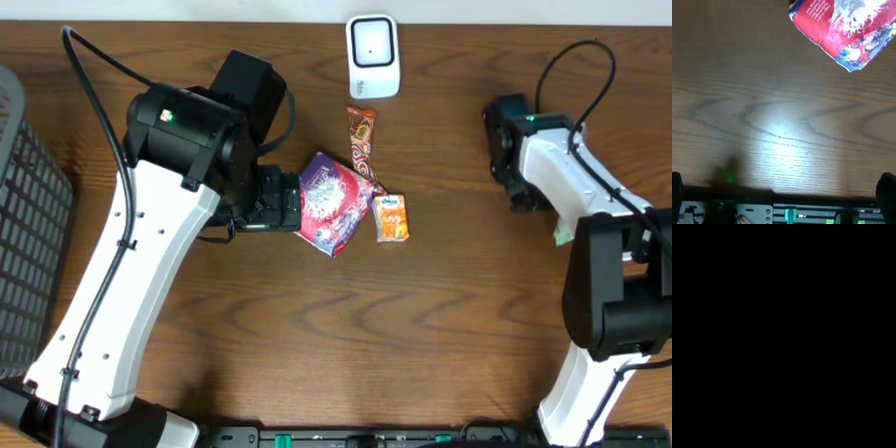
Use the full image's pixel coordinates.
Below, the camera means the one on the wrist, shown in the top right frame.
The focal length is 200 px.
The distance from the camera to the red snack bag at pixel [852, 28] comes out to 252 mm.
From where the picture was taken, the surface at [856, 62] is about 268 mm away.
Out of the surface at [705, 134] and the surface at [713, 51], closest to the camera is the surface at [713, 51].
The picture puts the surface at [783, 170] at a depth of 391 mm.
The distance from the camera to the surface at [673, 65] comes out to 321 mm.
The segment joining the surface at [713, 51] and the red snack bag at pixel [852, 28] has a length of 206 mm.
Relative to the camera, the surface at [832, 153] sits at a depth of 379 mm.
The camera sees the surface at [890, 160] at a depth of 385 mm.
